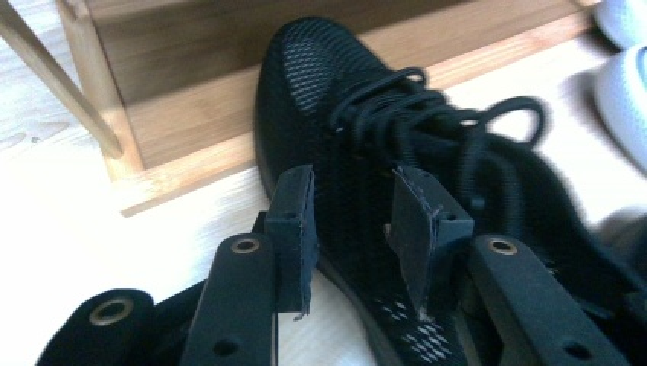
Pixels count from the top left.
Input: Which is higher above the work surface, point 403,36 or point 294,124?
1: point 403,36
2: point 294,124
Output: 2
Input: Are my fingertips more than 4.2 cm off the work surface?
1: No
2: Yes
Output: 2
